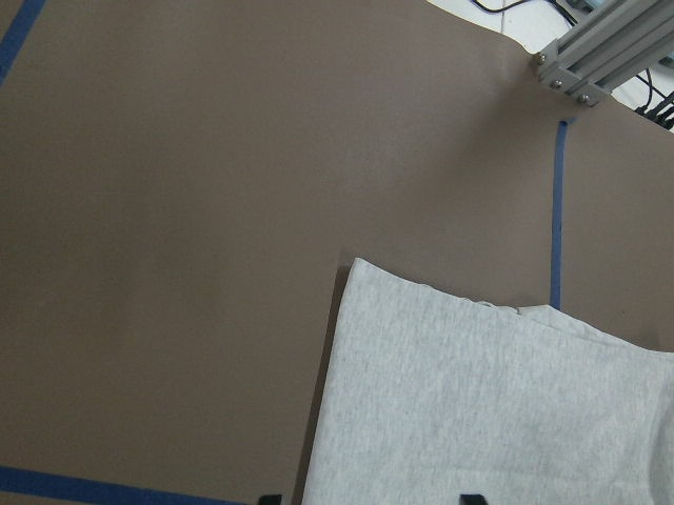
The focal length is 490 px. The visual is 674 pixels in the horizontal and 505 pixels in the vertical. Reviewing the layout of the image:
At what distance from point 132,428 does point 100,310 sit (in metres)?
0.063

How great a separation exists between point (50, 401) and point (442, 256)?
0.831 feet

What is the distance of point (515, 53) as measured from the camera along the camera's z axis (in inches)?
17.29

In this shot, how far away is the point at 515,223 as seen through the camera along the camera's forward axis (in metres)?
0.386

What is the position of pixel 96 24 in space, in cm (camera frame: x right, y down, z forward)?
(-14.8, -14.1, 29.9)

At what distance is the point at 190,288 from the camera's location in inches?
10.91

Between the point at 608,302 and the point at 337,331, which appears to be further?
the point at 608,302

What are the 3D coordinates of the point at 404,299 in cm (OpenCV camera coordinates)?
(4.5, 3.0, 32.7)

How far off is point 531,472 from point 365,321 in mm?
153

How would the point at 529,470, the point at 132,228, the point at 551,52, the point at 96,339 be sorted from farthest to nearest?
the point at 551,52
the point at 529,470
the point at 132,228
the point at 96,339

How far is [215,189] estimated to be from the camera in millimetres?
299

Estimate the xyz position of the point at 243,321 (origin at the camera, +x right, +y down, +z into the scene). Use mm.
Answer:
(-54, 38, 284)

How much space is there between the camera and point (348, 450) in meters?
0.285

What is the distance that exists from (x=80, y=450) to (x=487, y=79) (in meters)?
0.395

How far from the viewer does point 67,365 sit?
244 mm

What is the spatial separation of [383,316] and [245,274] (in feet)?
0.306

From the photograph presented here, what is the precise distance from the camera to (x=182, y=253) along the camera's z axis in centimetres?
28.1

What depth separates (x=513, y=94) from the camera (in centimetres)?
42.5

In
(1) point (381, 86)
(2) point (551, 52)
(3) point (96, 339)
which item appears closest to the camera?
(3) point (96, 339)

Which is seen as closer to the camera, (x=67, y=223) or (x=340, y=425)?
(x=67, y=223)

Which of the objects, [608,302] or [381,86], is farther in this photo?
[608,302]

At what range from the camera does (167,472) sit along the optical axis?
0.813 feet

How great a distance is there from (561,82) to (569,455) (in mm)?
309
